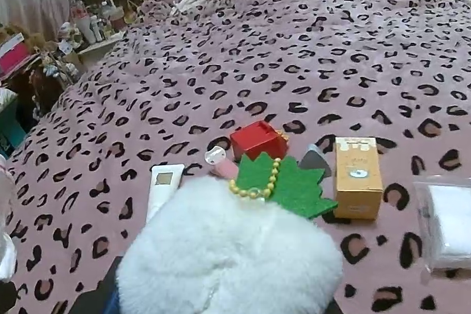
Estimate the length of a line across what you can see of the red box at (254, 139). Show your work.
Physical size ≈ 6.7 cm
Edges: (231, 141), (285, 138)
Size in the image = √((285 − 231)² + (141 − 138)²) = 54 px
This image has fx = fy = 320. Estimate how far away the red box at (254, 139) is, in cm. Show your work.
Depth = focal length × physical size ÷ size in the image = 320 × 6.7 ÷ 54 = 39.7 cm
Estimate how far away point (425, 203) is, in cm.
27.6
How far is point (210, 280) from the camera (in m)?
0.083
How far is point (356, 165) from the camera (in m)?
0.288
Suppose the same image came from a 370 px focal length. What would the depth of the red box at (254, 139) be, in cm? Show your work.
Depth = focal length × physical size ÷ size in the image = 370 × 6.7 ÷ 54 = 45.9 cm
